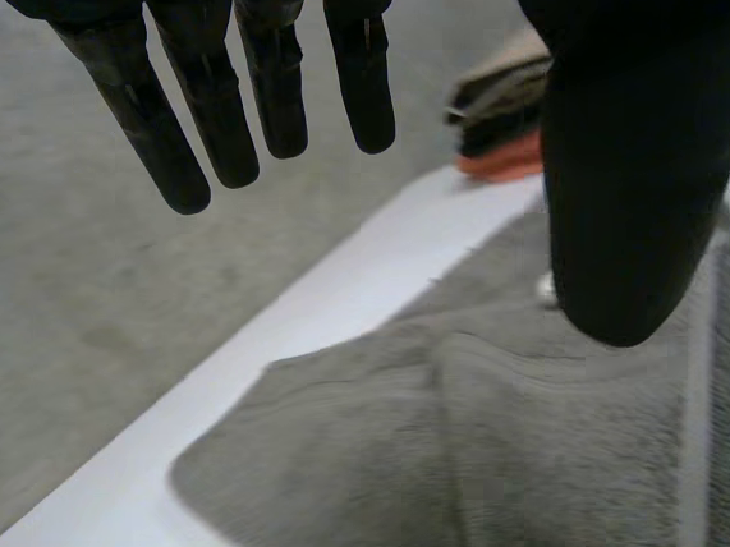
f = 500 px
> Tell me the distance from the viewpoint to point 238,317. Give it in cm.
About 72.7 cm
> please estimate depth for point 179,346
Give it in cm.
About 66.9 cm
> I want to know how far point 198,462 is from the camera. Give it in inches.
About 16.5 in
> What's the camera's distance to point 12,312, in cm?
About 55.6 cm
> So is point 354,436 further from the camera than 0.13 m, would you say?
Yes
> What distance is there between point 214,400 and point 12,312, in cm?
About 25.5 cm
